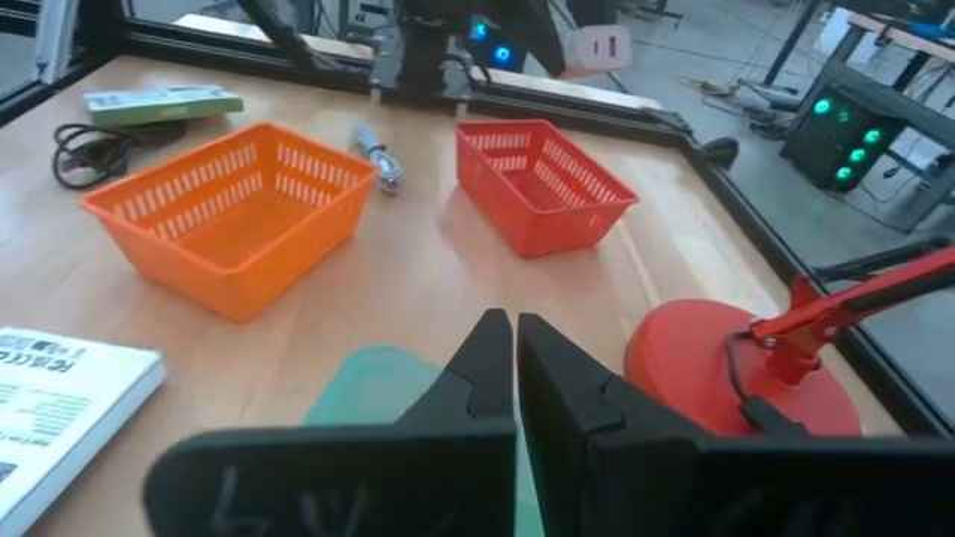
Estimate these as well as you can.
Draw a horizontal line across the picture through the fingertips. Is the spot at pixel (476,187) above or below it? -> above
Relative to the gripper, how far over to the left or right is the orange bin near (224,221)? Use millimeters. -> left by 203 mm
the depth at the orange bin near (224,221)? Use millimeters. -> approx. 370 mm
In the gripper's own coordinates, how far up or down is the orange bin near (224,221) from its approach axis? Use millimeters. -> down by 42 mm
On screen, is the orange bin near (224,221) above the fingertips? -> yes
